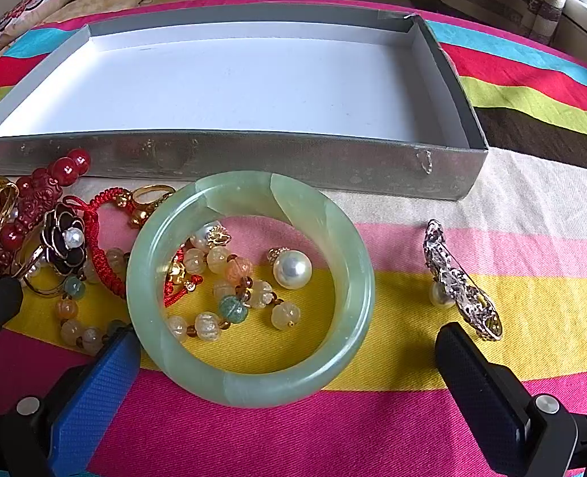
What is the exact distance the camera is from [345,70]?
0.21 meters

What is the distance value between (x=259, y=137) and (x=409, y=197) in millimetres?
71

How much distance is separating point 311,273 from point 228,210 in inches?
1.41

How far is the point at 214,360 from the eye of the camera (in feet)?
0.36

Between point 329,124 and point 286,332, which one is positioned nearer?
point 286,332

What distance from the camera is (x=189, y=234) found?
11.4cm

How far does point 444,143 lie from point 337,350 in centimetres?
12.8

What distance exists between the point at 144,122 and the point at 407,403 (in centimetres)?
19.1

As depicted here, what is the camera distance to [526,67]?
0.834 ft

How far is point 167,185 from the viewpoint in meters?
0.16

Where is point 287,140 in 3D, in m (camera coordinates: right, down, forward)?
(-0.002, -0.038, 0.132)

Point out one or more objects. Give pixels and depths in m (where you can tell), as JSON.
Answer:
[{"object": "pale green jade bangle", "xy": [250, 390]}, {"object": "silver brooch", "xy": [461, 285], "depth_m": 0.112}, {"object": "loose pearl", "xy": [291, 269], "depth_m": 0.120}, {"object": "empty silver box", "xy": [184, 156], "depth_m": 0.144}]

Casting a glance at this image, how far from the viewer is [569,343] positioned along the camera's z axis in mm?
108

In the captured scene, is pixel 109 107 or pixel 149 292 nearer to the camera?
pixel 149 292

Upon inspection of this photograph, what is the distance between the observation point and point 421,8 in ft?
2.78

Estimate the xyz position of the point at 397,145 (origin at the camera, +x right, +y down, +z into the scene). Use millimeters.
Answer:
(40, -35, 128)

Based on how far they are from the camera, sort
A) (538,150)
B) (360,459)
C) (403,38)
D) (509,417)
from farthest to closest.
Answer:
(403,38) → (538,150) → (360,459) → (509,417)

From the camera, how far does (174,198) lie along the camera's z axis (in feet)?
0.36
